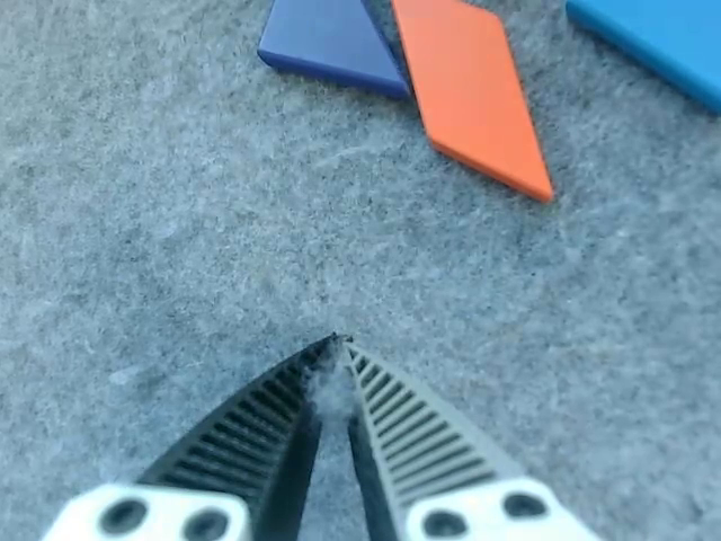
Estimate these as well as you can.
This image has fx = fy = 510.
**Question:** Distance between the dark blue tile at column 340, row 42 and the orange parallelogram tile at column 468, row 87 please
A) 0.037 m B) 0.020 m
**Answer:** A

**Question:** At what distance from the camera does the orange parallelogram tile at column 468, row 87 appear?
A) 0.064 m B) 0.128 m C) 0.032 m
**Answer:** B

